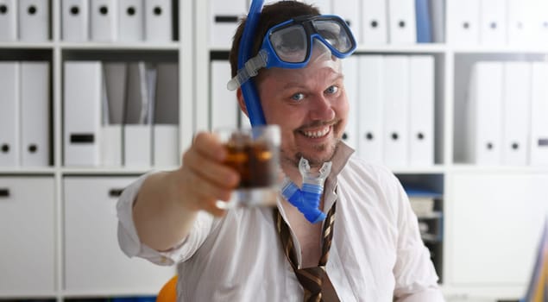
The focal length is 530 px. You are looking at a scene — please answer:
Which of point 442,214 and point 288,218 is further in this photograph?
point 442,214

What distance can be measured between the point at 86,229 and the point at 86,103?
1.66ft

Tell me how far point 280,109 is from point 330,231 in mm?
291

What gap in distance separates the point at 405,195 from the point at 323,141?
0.32 metres

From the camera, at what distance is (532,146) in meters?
2.24

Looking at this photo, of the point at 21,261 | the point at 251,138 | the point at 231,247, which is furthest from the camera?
the point at 21,261

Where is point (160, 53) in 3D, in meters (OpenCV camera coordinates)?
(-0.53, -0.46, 2.52)

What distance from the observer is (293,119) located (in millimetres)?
1145

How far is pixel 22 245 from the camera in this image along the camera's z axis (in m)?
2.15

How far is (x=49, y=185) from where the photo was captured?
2.15 m

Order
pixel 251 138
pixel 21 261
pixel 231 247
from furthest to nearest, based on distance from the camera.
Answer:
pixel 21 261 > pixel 231 247 > pixel 251 138

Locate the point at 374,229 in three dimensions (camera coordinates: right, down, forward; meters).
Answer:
(0.24, 0.19, 1.25)

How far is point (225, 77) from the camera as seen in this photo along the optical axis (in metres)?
2.15

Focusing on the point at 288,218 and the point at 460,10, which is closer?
the point at 288,218

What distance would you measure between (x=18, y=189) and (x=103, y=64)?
610 mm

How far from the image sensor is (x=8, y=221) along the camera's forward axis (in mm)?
2152

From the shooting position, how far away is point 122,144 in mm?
2180

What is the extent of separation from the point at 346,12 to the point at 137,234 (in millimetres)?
1584

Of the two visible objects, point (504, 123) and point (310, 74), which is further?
point (504, 123)

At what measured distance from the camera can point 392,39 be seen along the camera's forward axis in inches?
87.4

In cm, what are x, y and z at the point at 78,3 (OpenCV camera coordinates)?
(-78, -59, 212)

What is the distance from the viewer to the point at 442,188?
2.29m

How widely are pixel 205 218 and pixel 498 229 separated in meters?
1.65
